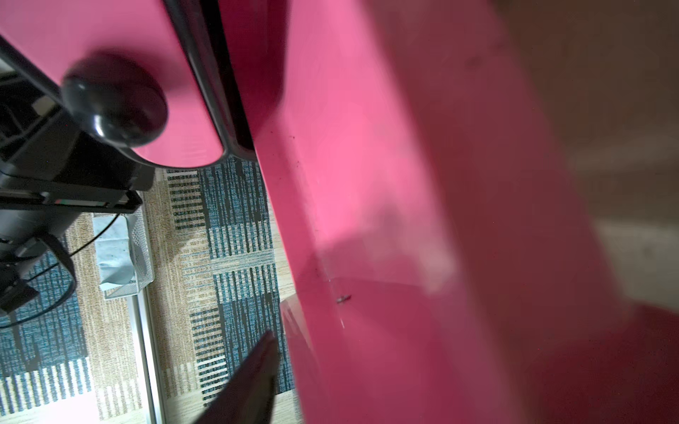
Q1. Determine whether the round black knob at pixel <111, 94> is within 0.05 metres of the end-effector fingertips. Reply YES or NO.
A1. NO

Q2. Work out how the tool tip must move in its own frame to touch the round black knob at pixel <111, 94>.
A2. left: 0.076 metres, up: 0.084 metres and forward: 0.024 metres

